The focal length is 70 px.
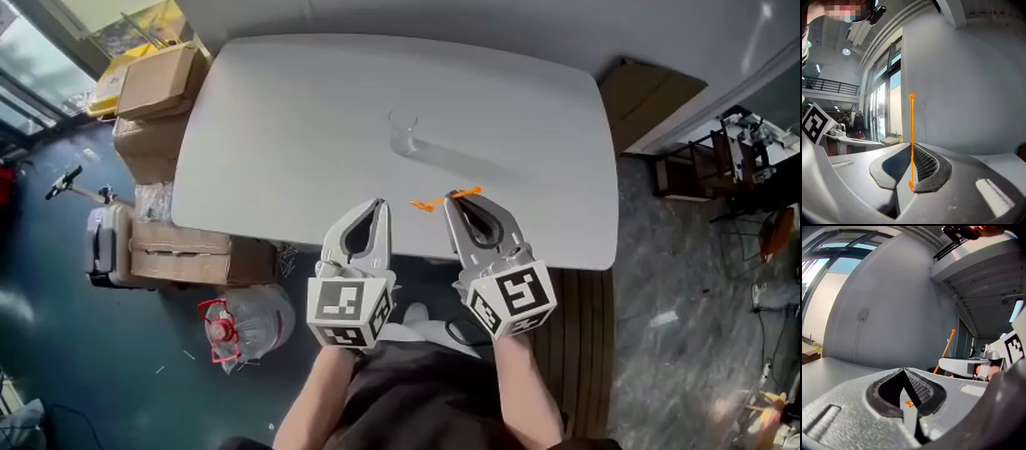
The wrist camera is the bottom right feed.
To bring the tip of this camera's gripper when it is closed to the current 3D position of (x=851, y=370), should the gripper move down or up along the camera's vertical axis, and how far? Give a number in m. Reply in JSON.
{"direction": "down", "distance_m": 0.218}

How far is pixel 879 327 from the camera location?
2.101 ft

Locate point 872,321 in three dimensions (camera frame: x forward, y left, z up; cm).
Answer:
(59.5, 42.7, 17.4)

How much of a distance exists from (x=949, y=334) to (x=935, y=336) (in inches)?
20.40

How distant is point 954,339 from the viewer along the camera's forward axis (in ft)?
5.335

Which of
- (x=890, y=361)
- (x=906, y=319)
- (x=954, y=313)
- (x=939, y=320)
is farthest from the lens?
(x=954, y=313)

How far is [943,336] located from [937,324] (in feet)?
0.955

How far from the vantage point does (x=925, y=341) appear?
1.016 metres

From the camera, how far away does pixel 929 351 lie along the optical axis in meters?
1.081

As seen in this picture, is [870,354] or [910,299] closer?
[870,354]

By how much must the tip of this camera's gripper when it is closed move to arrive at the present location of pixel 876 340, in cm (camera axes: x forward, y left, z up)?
(51.5, 38.9, 2.6)

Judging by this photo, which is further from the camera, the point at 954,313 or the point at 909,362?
the point at 954,313

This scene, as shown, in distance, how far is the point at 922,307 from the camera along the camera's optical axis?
95.7 centimetres

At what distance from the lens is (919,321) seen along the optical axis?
93.1 centimetres

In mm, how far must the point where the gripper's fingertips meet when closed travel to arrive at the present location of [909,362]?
807

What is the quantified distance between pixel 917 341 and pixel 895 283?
850 millimetres

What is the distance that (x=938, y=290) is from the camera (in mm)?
1186

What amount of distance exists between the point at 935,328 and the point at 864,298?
1135mm

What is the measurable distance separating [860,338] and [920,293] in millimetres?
1035

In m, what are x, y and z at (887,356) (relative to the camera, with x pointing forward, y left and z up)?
(0.700, 0.299, -0.211)

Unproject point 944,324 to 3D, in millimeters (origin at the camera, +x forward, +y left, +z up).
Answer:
(1288, -606, 257)

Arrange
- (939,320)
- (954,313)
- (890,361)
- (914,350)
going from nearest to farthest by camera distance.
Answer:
(890,361), (914,350), (939,320), (954,313)

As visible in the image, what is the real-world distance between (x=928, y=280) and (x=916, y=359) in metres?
1.443

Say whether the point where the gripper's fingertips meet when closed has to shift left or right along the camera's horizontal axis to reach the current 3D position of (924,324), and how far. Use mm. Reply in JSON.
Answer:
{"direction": "right", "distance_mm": 164}

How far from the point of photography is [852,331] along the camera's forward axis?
48.2 cm

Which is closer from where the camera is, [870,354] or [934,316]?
[870,354]

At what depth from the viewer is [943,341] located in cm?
130.5
